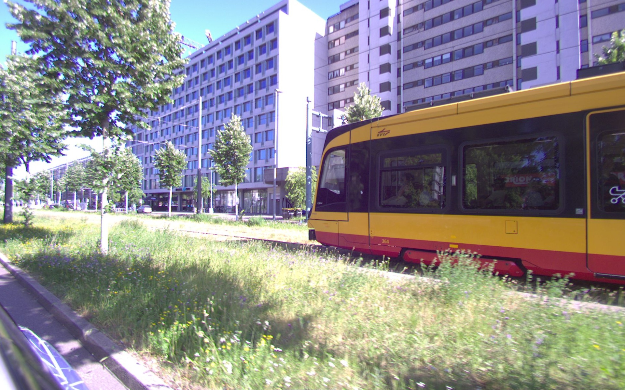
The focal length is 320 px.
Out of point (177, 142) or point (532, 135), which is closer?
point (532, 135)

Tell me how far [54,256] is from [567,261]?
9.54 m

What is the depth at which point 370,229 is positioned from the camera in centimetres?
713

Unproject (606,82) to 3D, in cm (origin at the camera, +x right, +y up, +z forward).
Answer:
(438, 159, 476)

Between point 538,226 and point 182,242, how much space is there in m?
9.15

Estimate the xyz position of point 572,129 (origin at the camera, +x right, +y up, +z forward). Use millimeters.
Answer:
(4099, 978, 5028)

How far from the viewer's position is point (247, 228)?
17886 millimetres

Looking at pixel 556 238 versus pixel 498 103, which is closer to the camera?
pixel 556 238

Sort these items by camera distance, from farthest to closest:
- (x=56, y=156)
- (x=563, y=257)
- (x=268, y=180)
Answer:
(x=268, y=180) → (x=56, y=156) → (x=563, y=257)

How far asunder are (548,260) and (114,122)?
936 centimetres

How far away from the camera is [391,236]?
6.82 meters

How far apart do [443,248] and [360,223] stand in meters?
1.83

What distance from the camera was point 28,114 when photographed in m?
13.4

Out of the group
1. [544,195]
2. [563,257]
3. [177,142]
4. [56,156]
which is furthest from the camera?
[177,142]

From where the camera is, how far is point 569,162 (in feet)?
16.6

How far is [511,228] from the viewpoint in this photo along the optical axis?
5424mm

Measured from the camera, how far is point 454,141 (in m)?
6.08

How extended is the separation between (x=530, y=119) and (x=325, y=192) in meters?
4.36

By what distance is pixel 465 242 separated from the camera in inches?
232

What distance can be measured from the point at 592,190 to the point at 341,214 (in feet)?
14.7

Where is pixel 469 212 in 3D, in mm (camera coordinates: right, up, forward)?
(2924, -327, 5882)

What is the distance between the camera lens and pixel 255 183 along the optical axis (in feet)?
174

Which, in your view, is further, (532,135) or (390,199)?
(390,199)
